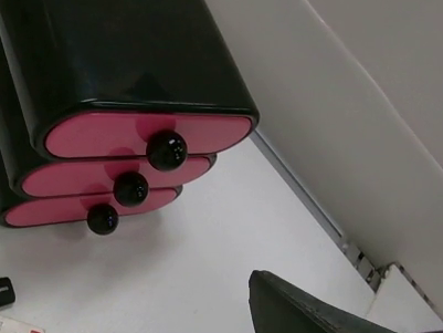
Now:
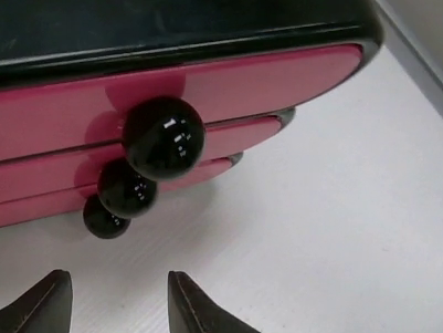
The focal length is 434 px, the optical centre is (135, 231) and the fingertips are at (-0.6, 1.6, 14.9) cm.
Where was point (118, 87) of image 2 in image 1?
[151, 120]
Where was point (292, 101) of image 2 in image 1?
[217, 148]
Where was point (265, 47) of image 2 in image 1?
[211, 111]
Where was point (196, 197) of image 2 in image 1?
[149, 221]
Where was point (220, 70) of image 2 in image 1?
[191, 119]
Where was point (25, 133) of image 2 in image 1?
[101, 141]
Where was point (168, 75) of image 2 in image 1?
[168, 118]
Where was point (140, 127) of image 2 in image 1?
[158, 143]
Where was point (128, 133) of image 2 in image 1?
[150, 147]
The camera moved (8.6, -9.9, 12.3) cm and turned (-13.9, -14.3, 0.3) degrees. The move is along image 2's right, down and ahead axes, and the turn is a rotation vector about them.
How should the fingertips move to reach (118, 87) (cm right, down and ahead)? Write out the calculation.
Same point in image 1: (151, 120)
Lens distortion: small
With the camera's turn undone = (151, 120) rotated by (13.9, 14.3, -0.3) degrees = (270, -11)
Shift in x = 270 - 118 = 152 px
Pixels from centre = 270 - 135 = 135 px
Depth = (focal length * move right - pixels from centre * move ahead) / shift = (434 * 8.6 - 135 * 12.3) / 152 = (3732.4 - 1660.5) / 152 = 2071.9 / 152 = 13.6 cm
Right of the camera = (x - centre x) * depth / focal length = (118 - 135) * 13.6 / 434 = -0.5 cm
Down from the camera = (y - centre y) * depth / focal length = (87 - 231) * 13.6 / 434 = -4.5 cm
Offset = (right, down, depth) - fingertips = (-0.5, -4.5, 13.6) - (-0.6, 1.6, 14.9) = (0.1, -6.1, -1.3) cm
Between the fingers? no
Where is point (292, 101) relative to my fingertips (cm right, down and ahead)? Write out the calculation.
Same point in image 1: (217, 148)
Lens distortion: small
With the camera's turn undone = (217, 148) rotated by (13.9, 14.3, -0.3) degrees = (350, 16)
Shift in y = 16 - 101 = -85 px
Pixels from centre = 16 - 231 = -215 px
Depth = (focal length * move down - pixels from centre * move ahead) / shift = (434 * (-9.9) - (-215) * 12.3) / (-85) = (-4296.6 - (-2644.5)) / (-85) = -1652.1 / (-85) = 19.4 cm
Right of the camera = (x - centre x) * depth / focal length = (292 - 135) * 19.4 / 434 = 7.0 cm
Down from the camera = (y - centre y) * depth / focal length = (101 - 231) * 19.4 / 434 = -5.8 cm
Offset = (right, down, depth) - fingertips = (7.0, -5.8, 19.4) - (-0.6, 1.6, 14.9) = (7.6, -7.4, 4.5) cm
Between the fingers? no
